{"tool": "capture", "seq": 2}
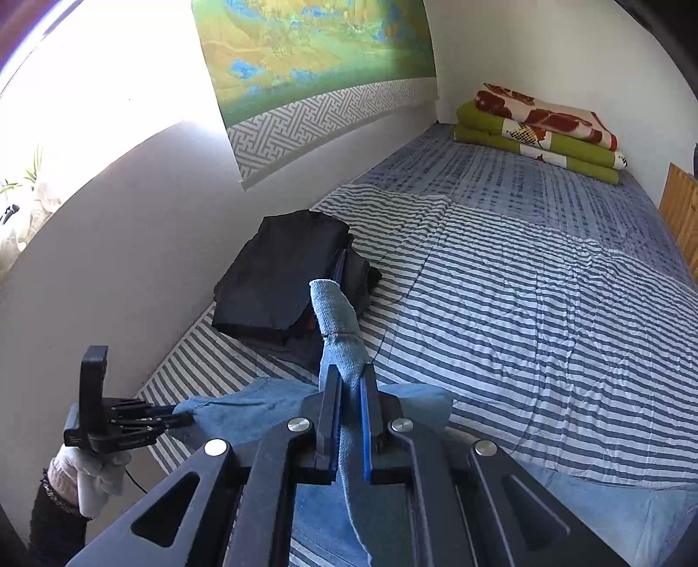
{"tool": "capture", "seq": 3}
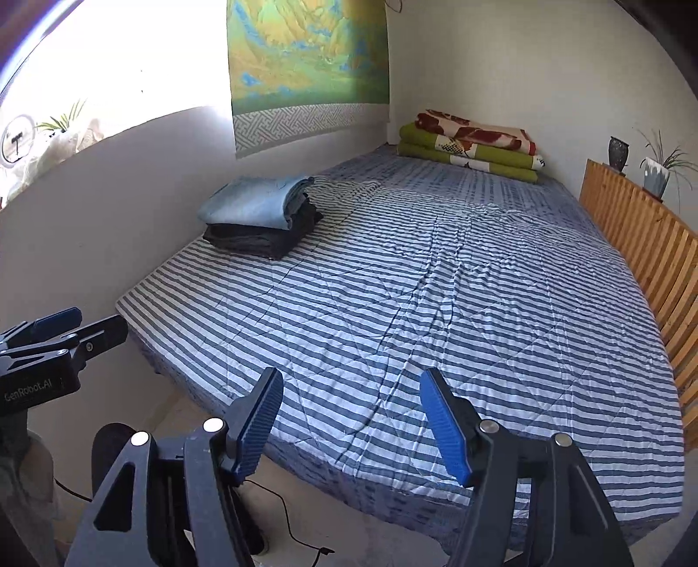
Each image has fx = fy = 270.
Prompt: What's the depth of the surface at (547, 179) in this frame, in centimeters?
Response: 132.8

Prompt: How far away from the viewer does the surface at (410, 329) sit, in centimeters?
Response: 40.9

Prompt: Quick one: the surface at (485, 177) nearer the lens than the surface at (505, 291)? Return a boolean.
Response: False

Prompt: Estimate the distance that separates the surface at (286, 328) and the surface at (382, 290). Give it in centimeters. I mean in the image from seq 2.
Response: 21.7

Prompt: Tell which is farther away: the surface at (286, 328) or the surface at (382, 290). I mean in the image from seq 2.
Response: surface at (382, 290)

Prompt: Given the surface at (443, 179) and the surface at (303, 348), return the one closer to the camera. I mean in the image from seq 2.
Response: surface at (303, 348)

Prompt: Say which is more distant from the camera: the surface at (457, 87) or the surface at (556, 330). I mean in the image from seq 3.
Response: surface at (457, 87)

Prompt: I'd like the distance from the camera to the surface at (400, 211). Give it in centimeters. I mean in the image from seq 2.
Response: 70.2

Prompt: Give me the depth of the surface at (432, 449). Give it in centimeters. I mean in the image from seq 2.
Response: 6.4

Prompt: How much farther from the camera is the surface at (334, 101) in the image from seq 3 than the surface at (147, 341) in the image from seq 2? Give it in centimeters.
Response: 60.1

